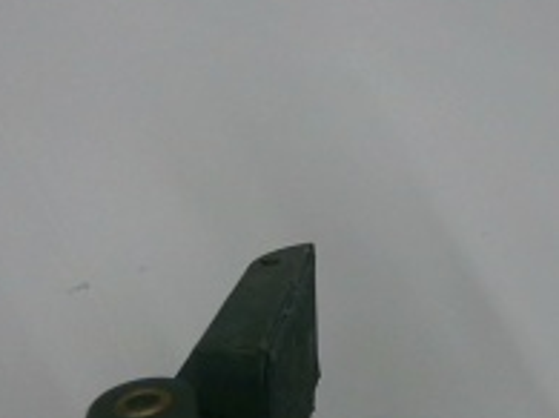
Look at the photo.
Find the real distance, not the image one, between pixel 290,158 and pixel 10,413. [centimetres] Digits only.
11.8
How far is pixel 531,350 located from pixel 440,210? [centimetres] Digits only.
6.2
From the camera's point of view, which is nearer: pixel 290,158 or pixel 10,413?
pixel 10,413
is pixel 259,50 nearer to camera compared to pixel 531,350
No.
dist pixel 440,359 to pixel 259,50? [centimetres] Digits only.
13.6
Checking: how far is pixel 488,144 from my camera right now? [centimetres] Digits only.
24.6
